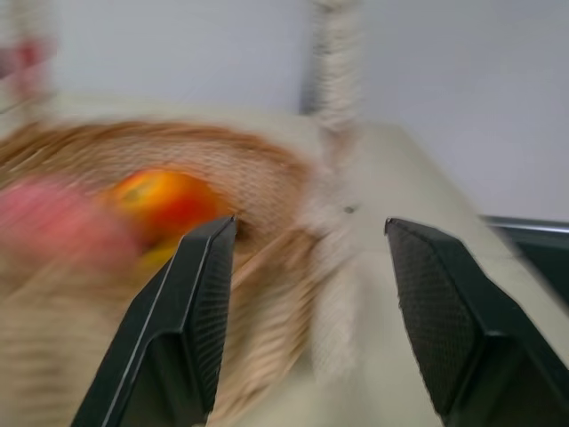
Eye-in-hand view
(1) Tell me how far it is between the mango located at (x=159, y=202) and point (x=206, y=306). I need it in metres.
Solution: 0.177 m
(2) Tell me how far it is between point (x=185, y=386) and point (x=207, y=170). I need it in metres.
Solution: 0.253 m
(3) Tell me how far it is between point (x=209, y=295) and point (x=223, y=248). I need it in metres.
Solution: 0.016 m
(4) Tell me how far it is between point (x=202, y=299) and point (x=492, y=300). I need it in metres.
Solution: 0.053 m
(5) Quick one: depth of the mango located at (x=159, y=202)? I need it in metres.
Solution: 0.232 m
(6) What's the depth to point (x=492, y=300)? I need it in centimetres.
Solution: 6.2 cm
